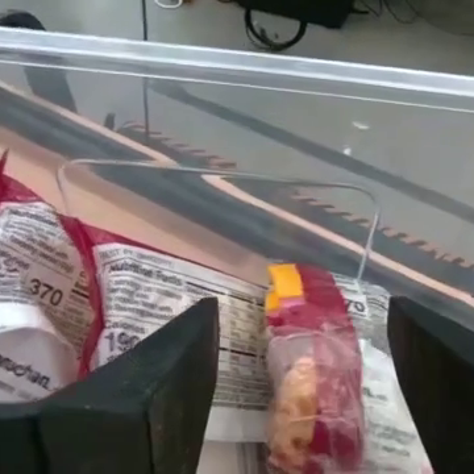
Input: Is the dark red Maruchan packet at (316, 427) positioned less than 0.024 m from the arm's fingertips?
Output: no
